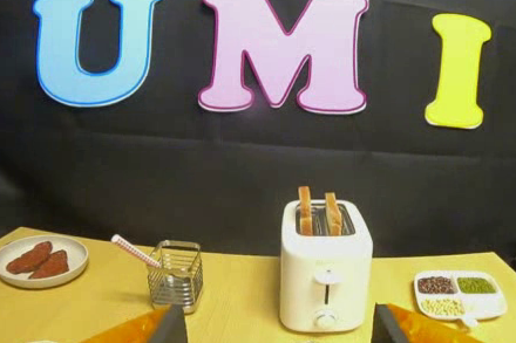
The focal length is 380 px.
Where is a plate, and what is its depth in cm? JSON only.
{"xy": [76, 254], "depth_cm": 66.4}
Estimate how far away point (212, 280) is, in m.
0.660
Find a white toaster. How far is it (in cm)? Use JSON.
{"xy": [327, 260], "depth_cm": 47.7}
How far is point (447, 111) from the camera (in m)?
0.821
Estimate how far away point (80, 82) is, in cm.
75.7
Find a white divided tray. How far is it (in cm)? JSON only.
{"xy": [468, 307], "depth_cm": 53.2}
